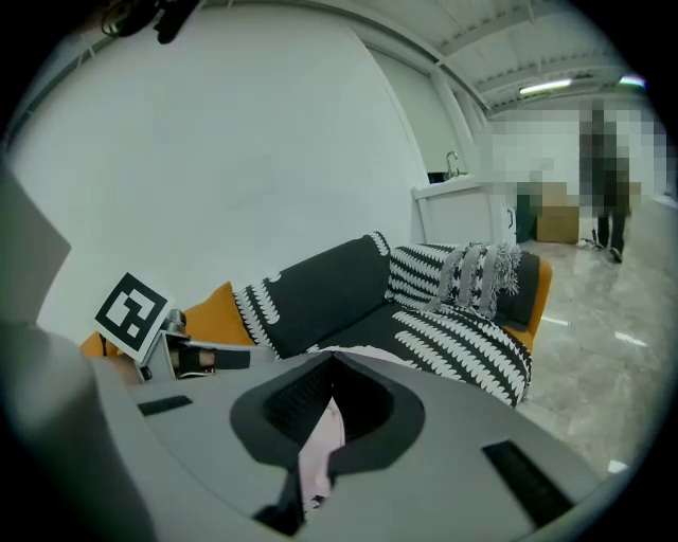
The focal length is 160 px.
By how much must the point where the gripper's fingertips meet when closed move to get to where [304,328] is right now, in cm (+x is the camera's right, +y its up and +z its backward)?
(-10.8, -14.1, -42.5)

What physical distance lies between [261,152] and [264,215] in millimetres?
253

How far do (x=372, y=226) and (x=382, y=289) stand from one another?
309 mm

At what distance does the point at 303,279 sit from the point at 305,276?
0.014m

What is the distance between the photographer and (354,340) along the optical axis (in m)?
0.501

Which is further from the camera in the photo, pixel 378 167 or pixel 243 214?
pixel 378 167

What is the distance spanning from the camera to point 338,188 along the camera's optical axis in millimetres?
645

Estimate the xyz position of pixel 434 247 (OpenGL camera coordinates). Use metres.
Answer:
(0.345, 0.091, -0.518)

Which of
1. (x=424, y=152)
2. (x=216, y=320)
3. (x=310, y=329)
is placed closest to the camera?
(x=216, y=320)

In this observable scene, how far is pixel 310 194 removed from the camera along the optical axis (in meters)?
0.598

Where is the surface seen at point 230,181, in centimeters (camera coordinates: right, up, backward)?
(-38.4, 32.7, -46.5)

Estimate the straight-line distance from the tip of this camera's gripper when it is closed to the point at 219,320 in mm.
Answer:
418

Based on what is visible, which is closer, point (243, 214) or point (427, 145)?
point (243, 214)

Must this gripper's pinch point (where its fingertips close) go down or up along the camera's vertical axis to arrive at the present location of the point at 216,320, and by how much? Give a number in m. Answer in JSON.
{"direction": "down", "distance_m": 0.076}

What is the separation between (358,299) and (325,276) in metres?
0.156

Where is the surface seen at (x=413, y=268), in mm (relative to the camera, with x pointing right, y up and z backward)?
(283, 16, -567)

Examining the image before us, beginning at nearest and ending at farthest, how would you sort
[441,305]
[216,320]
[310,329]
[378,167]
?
[216,320]
[441,305]
[310,329]
[378,167]

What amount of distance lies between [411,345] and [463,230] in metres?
0.685

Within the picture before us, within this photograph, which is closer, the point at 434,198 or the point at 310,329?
the point at 310,329

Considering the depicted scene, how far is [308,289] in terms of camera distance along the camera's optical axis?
1.808ft

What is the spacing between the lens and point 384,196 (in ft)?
2.477

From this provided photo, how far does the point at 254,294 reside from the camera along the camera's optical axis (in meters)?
0.493

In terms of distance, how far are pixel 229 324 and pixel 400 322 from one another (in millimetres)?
515

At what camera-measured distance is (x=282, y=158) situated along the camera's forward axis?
1.737 ft

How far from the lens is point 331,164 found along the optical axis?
616 millimetres

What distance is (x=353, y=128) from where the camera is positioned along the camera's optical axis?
2.090 feet

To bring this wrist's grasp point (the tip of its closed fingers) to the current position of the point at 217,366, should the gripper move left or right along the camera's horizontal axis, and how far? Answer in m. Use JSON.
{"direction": "left", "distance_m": 0.111}
